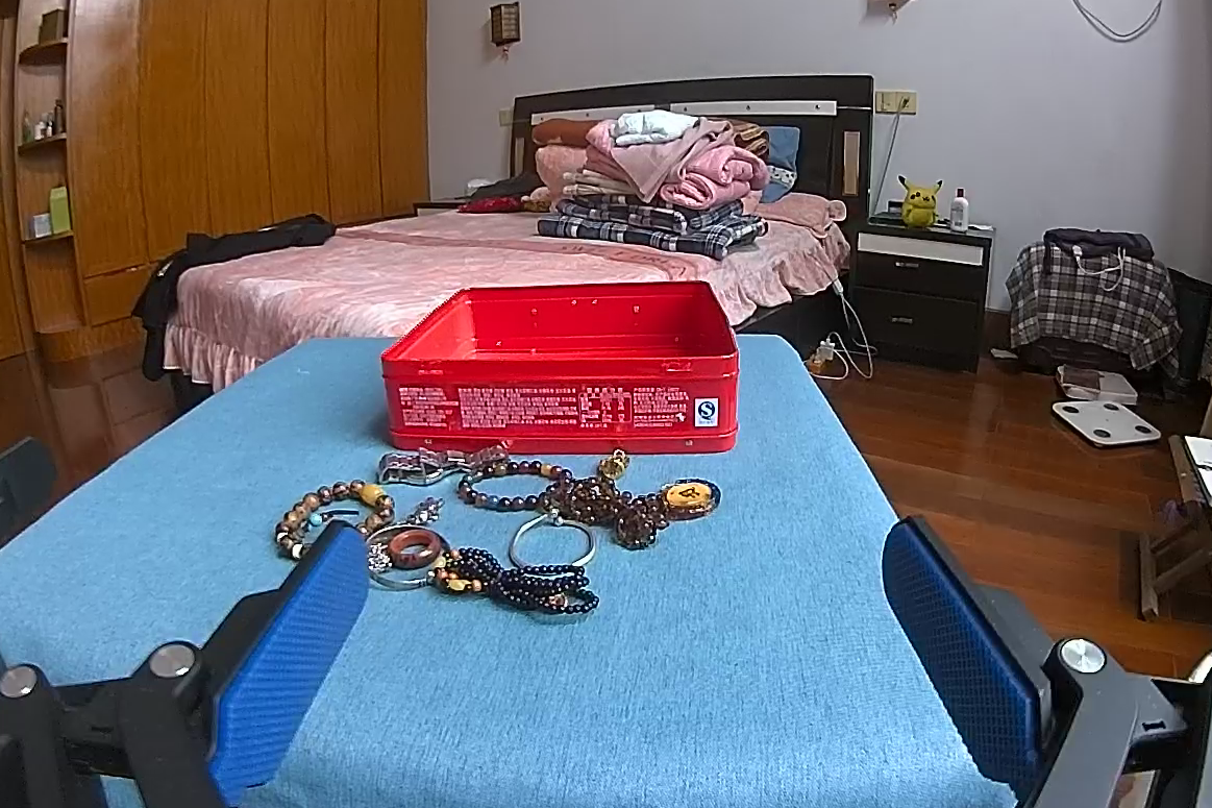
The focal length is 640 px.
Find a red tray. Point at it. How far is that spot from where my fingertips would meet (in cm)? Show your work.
Where the fingertips would meet: pixel (630, 518), depth: about 12.9 cm
Red tray: pixel (564, 366), depth: about 40.8 cm
Ahead = object depth - fingertip depth = 40.8 - 12.9 = 27.9 cm
Right of the fingertips: about -4.0 cm
Down from the fingertips: about -2.0 cm
Total distance = sqrt(ahead^2 + right^2 + down^2) = sqrt(27.9^2 + (-4.0)^2 + (-2.0)^2) = 28.3 cm
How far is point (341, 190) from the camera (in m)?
3.455
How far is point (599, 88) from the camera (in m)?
3.027
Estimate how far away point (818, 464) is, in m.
0.397
